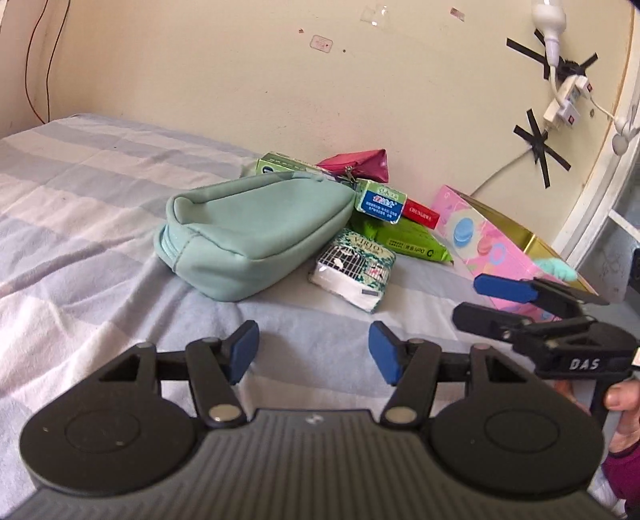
I want the one farther from the camera, the spot at (69, 365) or the spot at (157, 80).
a. the spot at (69, 365) b. the spot at (157, 80)

b

what is distance of the spot at (129, 191) to the camera
a. 9.5 inches b. 4.8 inches

a

Give me the depth of the spot at (466, 428).
a. 4.1 inches b. 17.7 inches c. 8.5 inches d. 2.0 inches

d

How far are the spot at (129, 191) and the spot at (466, 428) from each other?
a. 11.8 inches b. 25.1 inches

a

dist the spot at (543, 249) to the spot at (314, 325)?
a. 25.1 inches b. 35.2 inches

a

The spot at (314, 325) or the spot at (543, 249): which one is farther away from the camera?
a. the spot at (314, 325) b. the spot at (543, 249)

b

